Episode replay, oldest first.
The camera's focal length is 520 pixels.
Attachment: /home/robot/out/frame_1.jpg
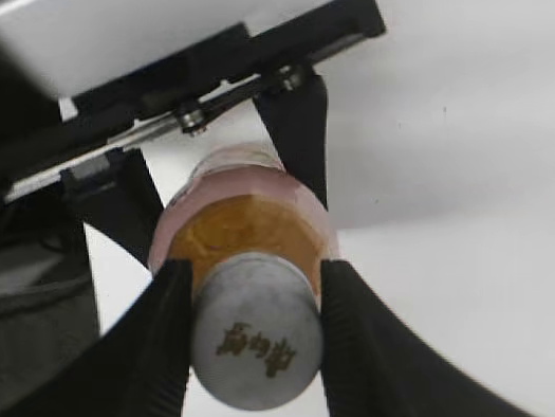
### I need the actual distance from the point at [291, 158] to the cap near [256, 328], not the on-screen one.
8.8 cm

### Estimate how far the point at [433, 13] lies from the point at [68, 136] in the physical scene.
22.5 cm

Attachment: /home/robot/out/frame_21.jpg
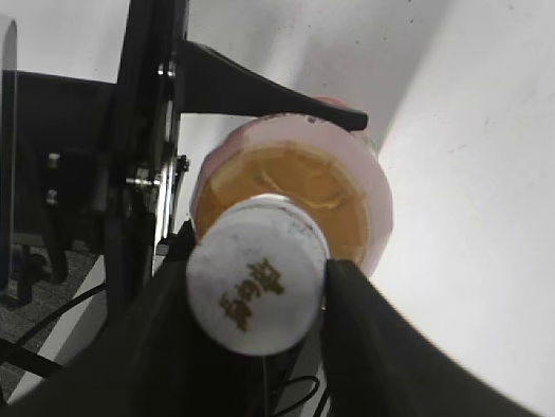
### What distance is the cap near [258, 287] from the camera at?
10.4 cm

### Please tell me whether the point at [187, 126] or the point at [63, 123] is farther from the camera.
the point at [187, 126]

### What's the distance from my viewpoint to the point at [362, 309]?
9.4 cm

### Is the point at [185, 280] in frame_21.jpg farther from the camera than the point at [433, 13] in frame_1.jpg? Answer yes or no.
no

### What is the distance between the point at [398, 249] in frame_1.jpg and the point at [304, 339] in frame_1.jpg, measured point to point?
23.1 cm

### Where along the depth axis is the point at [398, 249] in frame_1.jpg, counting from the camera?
32.6 cm

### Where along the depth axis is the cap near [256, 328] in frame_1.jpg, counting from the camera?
10.4 cm

